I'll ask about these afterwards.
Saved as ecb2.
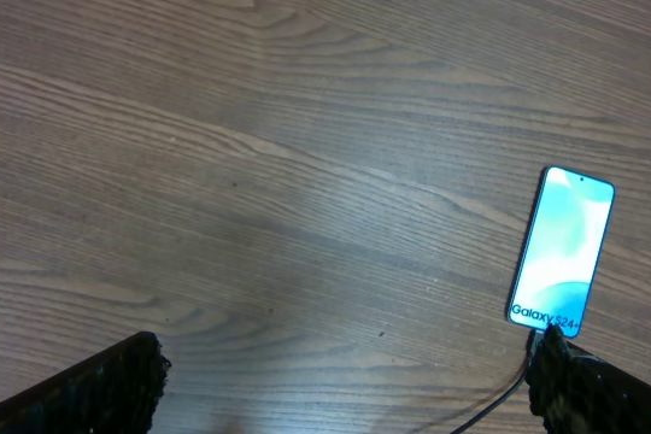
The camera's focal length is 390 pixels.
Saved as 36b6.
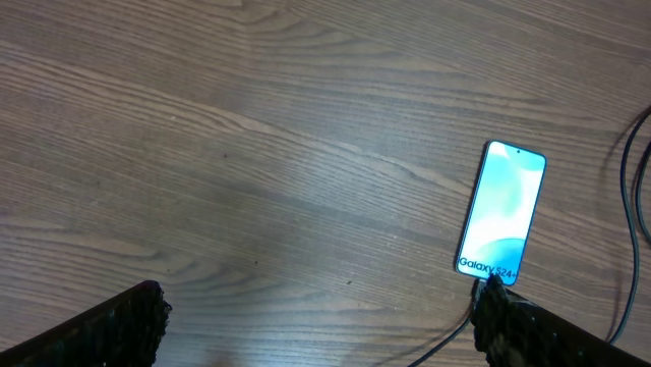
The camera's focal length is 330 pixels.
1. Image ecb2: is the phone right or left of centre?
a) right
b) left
a) right
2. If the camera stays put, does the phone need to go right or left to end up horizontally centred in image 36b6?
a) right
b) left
b) left
